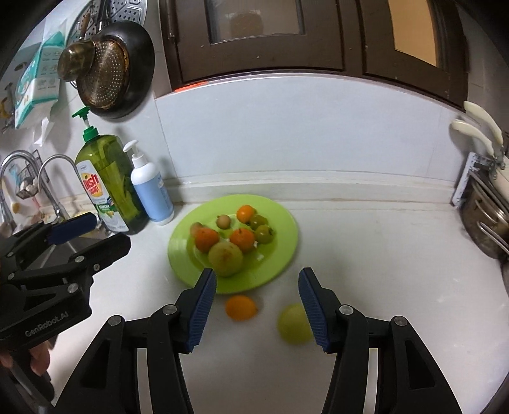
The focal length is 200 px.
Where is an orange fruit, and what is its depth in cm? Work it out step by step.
Location: (205, 238)
Edge pixels: (196, 247), (213, 230)
Apparent span = √((213 − 196)² + (247 − 230)²) = 24 px
Actual span ≈ 3.9 cm
Depth = focal length × actual span / apparent span = 200 × 3.9 / 24 = 32.5 cm
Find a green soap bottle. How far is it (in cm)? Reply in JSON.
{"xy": [105, 168], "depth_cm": 27.4}
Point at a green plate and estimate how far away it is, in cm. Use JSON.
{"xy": [264, 263], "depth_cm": 28.2}
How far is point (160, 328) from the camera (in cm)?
6.3
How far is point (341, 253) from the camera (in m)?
0.295
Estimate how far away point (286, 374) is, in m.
0.171
